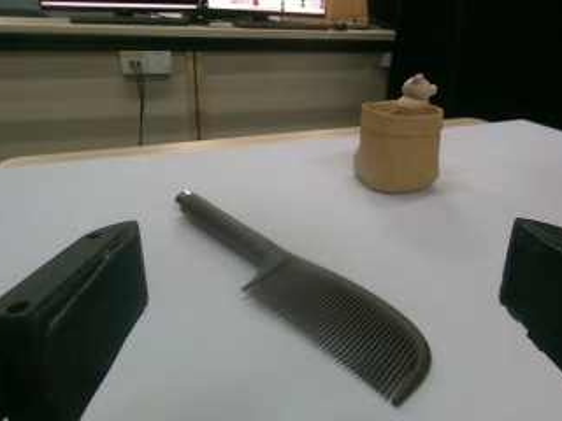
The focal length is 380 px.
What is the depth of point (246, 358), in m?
0.196
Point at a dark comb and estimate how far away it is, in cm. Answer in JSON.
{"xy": [339, 314], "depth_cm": 21.6}
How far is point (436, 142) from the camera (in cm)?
36.1
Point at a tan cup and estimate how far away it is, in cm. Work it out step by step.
Location: (397, 155)
Edges: (360, 144), (437, 150)
Apparent size = √((437 − 360)² + (150 − 144)²) = 77 px
Actual size ≈ 7.2 cm
Distance = focal length × actual size / apparent size = 380 × 7.2 / 77 = 35.5 cm
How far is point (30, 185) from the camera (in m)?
0.354
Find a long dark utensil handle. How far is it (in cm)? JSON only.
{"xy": [241, 239], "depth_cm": 26.7}
